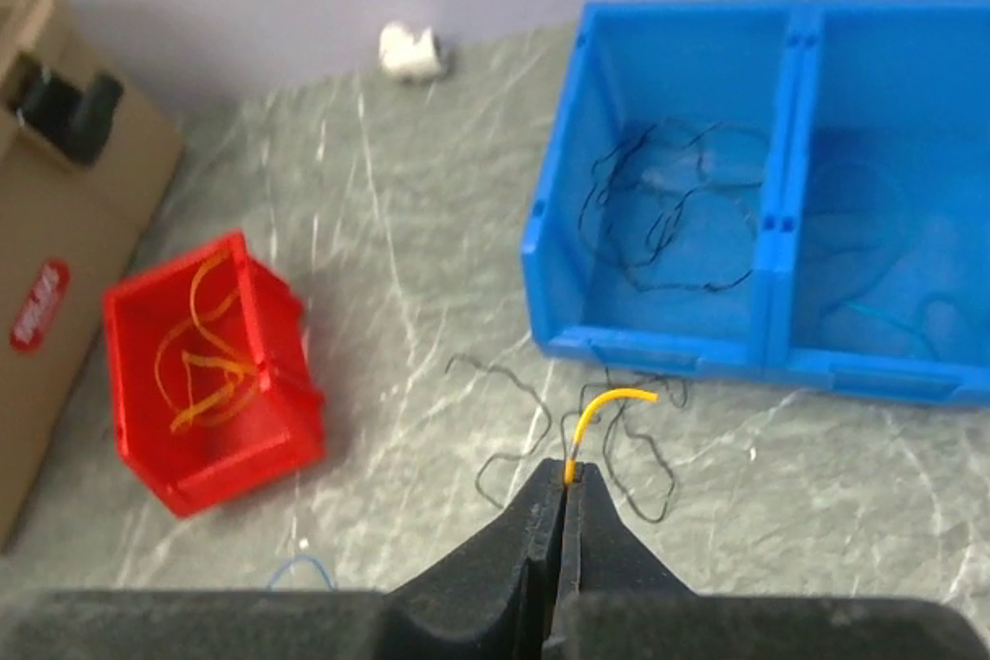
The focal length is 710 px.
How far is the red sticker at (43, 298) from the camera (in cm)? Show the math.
Physical size ≈ 7.8 cm
Edges: (19, 350), (62, 261)
Size in the image = √((62 - 19)² + (350 - 261)²) = 99 px
Distance = focal length · physical size / size in the image = 710 · 7.8 / 99 = 55.9 cm
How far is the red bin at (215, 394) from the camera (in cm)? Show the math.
Physical size ≈ 18.5 cm
Edges: (160, 267), (258, 485)
Size in the image = √((258 - 160)² + (485 - 267)²) = 239 px
Distance = focal length · physical size / size in the image = 710 · 18.5 / 239 = 55.0 cm
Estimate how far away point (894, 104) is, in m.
0.504
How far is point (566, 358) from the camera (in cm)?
49.2
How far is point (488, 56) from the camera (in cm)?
64.5
